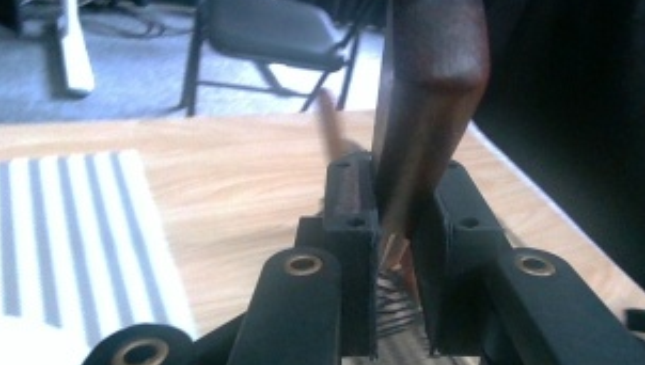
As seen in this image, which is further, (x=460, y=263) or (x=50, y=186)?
(x=50, y=186)

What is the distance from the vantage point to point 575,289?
0.210 feet

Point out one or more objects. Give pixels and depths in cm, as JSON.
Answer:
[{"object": "brown handle", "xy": [428, 58], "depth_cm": 5.9}]

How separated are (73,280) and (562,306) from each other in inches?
14.85

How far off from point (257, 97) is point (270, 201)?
1.286 m

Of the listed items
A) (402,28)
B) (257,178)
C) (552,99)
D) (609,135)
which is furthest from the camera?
(552,99)

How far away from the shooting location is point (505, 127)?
5.188 feet

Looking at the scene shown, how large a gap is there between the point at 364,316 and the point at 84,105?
1581 mm

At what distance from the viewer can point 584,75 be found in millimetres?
1327

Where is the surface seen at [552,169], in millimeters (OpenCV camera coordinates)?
(734, -41, 1438)

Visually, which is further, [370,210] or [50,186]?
[50,186]

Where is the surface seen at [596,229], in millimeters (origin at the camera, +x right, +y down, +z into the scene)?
(812, 139, 1323)

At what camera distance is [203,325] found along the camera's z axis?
1.177ft

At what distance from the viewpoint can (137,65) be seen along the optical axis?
1.703 m

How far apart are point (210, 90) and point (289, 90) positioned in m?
0.295

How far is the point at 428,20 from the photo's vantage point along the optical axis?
0.060 m

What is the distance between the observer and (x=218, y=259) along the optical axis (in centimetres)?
41.1

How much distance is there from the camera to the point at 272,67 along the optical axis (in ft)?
6.124
